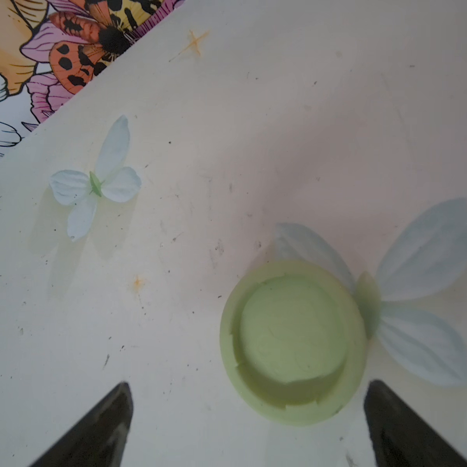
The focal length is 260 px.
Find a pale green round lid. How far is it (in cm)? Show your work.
Pixel: (292, 341)
Edge pixels: (222, 356), (364, 328)
Size in pixels = √((364 - 222)² + (356 - 328)²) = 145 px
Actual size ≈ 8.0 cm
Depth = focal length × actual size / size in pixels = 260 × 8.0 / 145 = 14.3 cm
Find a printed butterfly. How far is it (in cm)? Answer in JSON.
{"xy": [80, 62], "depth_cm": 27.0}
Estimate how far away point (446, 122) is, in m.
0.146
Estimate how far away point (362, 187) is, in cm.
15.7
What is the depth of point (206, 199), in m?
0.196
